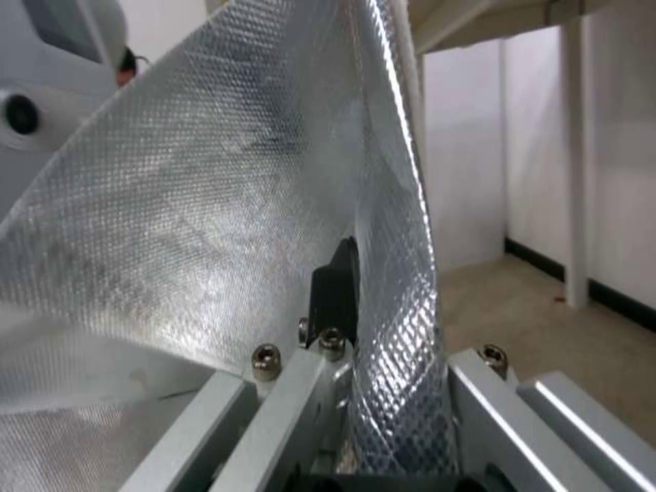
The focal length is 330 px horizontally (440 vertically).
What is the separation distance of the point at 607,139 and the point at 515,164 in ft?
1.40

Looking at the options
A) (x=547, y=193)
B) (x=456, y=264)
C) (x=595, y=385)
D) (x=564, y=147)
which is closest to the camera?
(x=595, y=385)

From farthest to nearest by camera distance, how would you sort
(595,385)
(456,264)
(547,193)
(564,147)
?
(456,264)
(547,193)
(564,147)
(595,385)

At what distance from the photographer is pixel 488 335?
3.371 ft

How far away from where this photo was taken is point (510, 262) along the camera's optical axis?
1407 millimetres

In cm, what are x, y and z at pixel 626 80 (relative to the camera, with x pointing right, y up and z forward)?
(78.3, 33.3, 86.6)

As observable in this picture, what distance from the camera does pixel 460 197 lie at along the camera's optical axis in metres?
1.42

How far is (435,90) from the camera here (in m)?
1.31

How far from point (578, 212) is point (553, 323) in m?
0.27

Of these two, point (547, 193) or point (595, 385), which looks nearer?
point (595, 385)

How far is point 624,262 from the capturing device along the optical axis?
95.3cm

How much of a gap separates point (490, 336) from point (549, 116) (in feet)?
2.06

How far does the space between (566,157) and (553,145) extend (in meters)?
0.20

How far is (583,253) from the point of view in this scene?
102.5 cm

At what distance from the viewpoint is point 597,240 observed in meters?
1.03

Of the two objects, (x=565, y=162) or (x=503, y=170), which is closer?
(x=565, y=162)

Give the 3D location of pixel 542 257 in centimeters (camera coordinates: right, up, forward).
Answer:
(83.2, -2.8, 129.2)

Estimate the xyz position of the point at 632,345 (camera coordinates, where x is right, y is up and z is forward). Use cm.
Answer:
(80.4, -19.3, 87.4)

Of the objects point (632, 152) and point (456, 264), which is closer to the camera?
point (632, 152)

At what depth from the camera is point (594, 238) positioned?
1.04 m

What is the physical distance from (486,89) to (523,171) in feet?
0.95

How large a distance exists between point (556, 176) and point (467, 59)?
473mm

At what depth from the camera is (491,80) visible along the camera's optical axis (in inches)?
52.48
